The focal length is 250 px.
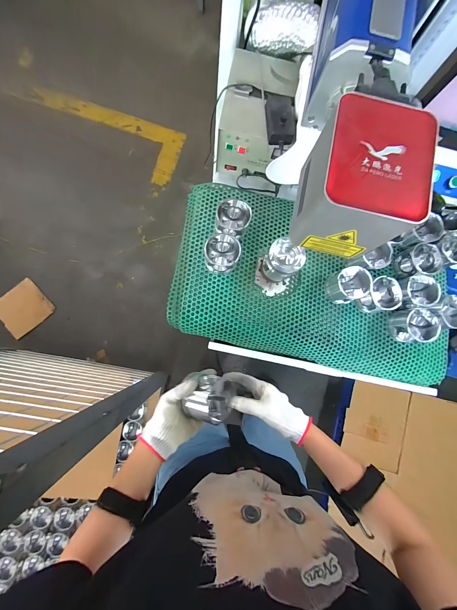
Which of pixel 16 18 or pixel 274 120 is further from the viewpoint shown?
pixel 16 18

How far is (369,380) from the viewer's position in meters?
0.65

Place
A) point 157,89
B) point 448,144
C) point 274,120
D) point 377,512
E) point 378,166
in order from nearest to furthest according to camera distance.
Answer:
1. point 378,166
2. point 377,512
3. point 274,120
4. point 448,144
5. point 157,89

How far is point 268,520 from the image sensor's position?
0.24 meters

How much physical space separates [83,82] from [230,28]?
5.791 ft

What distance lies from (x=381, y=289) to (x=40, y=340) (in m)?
1.49

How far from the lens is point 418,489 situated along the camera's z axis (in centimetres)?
141.5

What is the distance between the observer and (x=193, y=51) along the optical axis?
172.1 cm

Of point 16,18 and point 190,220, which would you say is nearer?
point 190,220

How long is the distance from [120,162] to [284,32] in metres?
1.27

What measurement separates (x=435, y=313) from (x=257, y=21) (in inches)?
29.98

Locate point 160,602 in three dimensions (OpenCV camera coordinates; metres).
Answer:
(-0.076, 0.329, 0.266)

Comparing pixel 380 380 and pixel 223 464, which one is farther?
pixel 380 380

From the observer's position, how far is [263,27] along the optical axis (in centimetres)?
55.5

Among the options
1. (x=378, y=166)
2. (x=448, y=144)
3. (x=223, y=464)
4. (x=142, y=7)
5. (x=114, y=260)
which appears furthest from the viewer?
(x=142, y=7)

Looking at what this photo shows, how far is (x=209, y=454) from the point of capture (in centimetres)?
45.7

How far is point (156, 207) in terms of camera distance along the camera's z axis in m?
1.47

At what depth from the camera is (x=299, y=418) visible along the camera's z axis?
0.41 metres

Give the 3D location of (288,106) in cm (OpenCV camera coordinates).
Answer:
(12.1, -40.0, 51.7)

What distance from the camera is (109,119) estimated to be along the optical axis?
1.46 m

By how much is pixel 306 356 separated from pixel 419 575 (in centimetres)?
40.2

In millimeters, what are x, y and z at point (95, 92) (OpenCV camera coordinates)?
(-921, -1461, 1748)

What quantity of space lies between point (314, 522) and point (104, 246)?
1439mm
